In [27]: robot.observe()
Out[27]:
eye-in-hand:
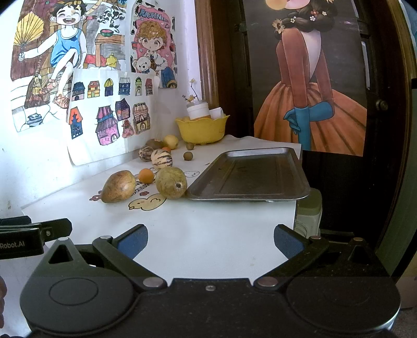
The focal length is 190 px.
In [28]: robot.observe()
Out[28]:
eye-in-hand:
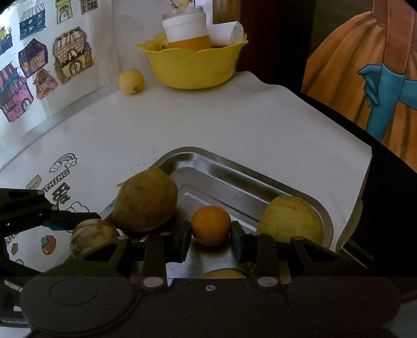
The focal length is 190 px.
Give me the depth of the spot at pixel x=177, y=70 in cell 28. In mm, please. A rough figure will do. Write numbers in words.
Two hundred ninety-four millimetres.
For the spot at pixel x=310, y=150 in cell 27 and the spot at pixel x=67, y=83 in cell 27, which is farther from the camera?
The spot at pixel x=310, y=150 in cell 27.
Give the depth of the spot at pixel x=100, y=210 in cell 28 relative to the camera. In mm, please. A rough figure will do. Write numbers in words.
One hundred ninety-seven millimetres.
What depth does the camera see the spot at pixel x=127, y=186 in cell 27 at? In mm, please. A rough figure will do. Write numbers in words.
Three hundred twenty-one millimetres.
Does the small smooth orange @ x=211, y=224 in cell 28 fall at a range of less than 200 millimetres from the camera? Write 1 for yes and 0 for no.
1
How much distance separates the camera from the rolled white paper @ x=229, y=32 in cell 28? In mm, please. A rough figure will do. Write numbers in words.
Two hundred eighty-nine millimetres.
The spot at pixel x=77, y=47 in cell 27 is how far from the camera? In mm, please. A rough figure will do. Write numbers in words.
Three hundred thirty-four millimetres.
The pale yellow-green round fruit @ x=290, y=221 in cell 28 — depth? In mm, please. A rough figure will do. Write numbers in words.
One hundred twenty millimetres.
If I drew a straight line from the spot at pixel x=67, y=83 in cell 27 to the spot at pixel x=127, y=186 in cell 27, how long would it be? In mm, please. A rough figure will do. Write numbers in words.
Three hundred thirty-six millimetres.
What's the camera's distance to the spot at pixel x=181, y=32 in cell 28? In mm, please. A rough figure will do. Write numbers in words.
Two hundred sixty-seven millimetres.
